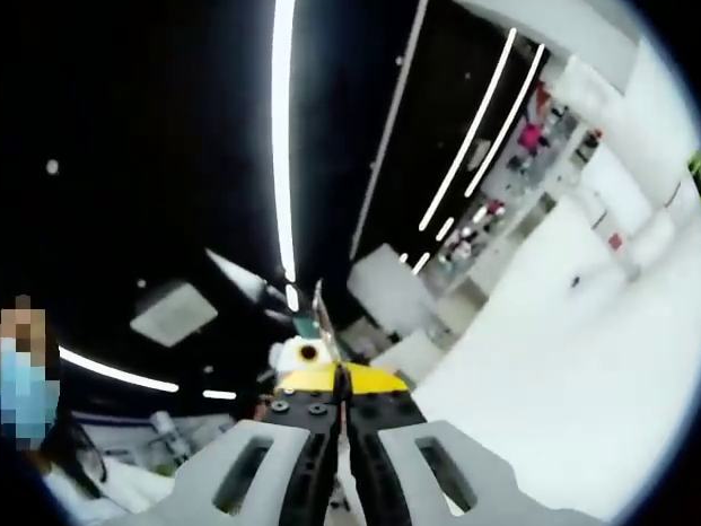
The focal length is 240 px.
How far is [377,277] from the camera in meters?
5.02

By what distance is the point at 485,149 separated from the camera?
4081 mm

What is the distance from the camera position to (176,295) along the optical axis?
217.3cm

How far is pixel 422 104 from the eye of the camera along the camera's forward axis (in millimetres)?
2825

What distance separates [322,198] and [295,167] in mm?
757

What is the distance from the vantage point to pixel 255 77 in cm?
147.5

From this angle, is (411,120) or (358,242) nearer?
(411,120)

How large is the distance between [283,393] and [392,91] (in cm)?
306.7

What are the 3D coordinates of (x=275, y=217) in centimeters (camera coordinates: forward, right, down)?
(252.5, -82.0, -50.5)

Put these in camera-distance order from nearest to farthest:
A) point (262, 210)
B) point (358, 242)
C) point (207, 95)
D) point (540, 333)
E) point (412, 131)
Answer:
point (540, 333) → point (207, 95) → point (262, 210) → point (412, 131) → point (358, 242)

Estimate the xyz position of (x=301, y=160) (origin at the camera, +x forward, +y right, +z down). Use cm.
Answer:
(264.8, -57.6, -122.3)

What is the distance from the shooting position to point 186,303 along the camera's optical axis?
2357 mm

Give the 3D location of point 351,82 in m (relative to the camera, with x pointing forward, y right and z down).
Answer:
(2.064, 0.025, -1.948)

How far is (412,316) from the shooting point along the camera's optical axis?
14.880 ft

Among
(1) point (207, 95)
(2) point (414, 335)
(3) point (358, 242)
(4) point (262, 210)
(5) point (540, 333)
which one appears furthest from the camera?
(3) point (358, 242)

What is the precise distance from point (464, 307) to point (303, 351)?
364.1 centimetres

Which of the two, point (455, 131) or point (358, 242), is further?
point (358, 242)

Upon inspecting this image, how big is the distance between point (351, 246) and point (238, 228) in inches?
98.88

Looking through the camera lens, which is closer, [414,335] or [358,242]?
[414,335]

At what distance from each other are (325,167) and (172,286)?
2.41 m

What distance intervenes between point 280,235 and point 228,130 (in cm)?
137.1

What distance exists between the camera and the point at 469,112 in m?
3.35

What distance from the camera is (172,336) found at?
2.44 meters
